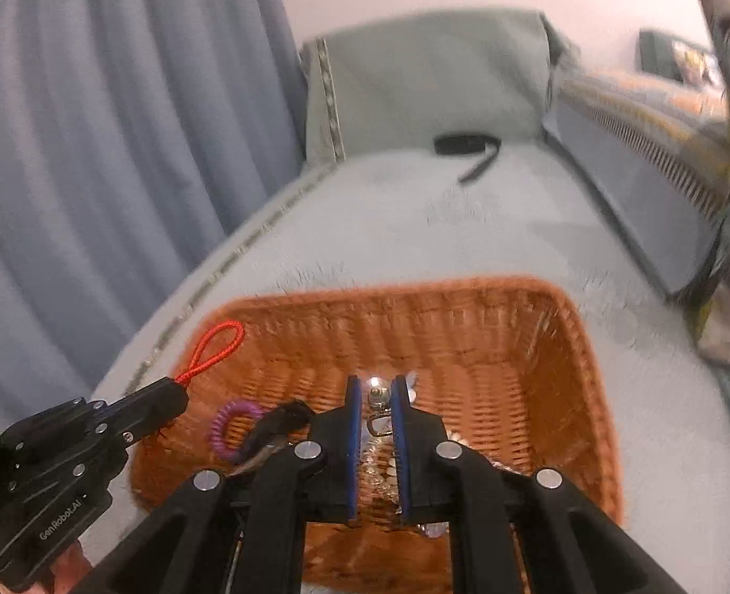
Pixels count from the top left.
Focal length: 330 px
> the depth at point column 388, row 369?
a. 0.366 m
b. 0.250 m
b
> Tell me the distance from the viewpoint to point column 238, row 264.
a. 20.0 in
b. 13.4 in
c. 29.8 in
a
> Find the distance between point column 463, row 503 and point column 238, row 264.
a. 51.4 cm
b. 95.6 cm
a
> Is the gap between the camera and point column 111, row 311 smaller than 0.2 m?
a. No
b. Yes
a
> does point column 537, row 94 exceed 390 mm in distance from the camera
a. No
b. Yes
b
